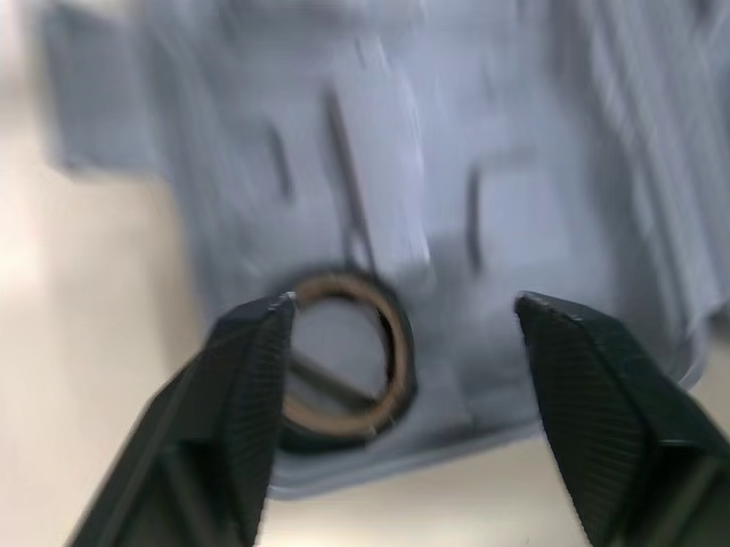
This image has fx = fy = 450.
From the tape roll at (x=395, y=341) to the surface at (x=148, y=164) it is 76mm.
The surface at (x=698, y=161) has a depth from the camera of 126mm.
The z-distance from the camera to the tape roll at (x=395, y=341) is 116mm.
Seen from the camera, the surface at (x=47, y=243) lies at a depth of 123mm.
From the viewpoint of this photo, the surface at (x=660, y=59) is 126mm away.
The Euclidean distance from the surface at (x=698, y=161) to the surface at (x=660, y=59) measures 31mm.
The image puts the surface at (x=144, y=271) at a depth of 123mm.
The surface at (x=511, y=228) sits 126mm from the camera.
